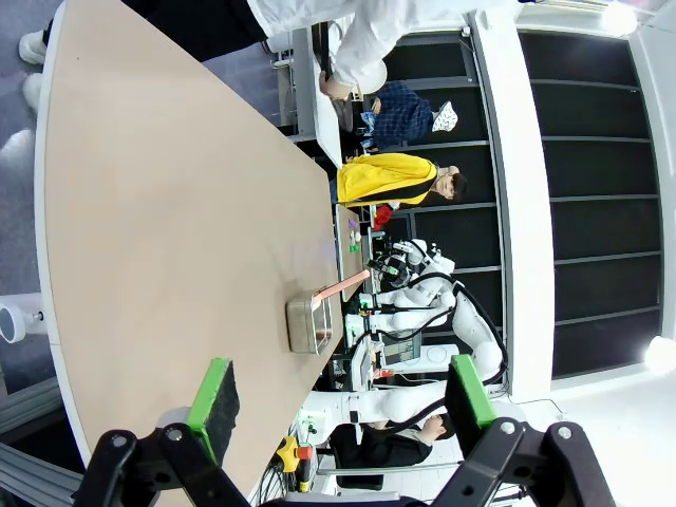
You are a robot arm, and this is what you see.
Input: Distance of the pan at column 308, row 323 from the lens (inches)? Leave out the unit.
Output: 28.2
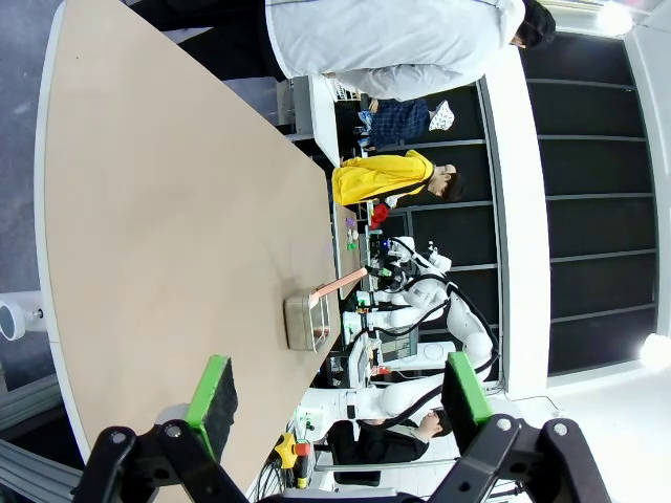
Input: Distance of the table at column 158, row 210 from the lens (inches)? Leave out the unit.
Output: 13.9
